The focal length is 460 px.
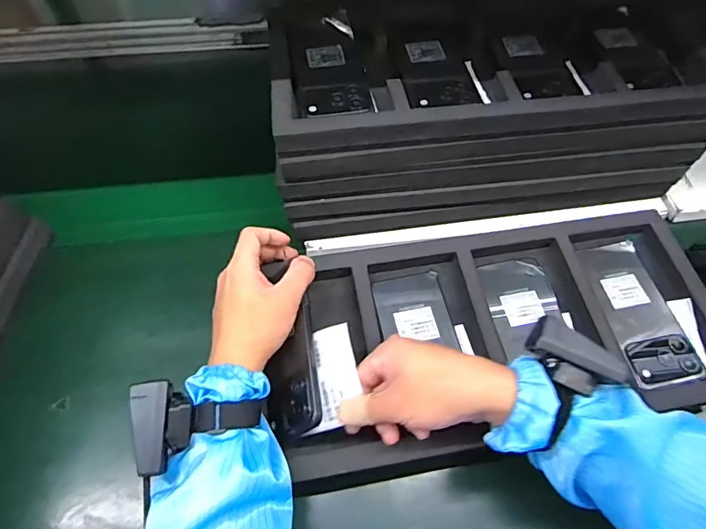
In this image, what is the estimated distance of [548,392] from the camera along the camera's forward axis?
31.2 cm

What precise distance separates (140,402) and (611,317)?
1.444 feet

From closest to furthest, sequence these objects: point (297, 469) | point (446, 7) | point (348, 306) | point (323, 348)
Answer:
point (297, 469), point (323, 348), point (348, 306), point (446, 7)

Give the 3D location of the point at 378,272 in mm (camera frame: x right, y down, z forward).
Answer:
(28, 9, 491)

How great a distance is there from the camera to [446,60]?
0.51 metres

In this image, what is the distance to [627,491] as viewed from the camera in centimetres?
31.3

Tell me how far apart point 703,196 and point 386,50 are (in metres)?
0.44

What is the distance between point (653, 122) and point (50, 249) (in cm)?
70.2

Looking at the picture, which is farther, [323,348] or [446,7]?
[446,7]

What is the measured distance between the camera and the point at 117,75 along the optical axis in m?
0.69

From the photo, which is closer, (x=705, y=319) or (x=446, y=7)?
(x=705, y=319)

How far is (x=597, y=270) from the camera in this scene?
1.614 feet

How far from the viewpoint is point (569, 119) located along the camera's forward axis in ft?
1.53

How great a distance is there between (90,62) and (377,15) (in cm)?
42.8

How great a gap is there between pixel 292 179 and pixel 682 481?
1.331 ft

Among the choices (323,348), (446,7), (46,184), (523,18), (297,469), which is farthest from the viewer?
(46,184)

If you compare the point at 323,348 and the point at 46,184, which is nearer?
the point at 323,348

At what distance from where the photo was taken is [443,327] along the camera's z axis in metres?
0.46

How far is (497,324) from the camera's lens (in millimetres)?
463

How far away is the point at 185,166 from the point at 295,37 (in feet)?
1.08

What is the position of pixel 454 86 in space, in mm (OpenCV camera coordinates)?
(107, -185, 475)

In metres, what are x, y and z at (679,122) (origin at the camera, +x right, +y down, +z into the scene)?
(0.349, -0.152, 0.475)

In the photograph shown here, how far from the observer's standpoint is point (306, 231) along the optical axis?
53.6 centimetres
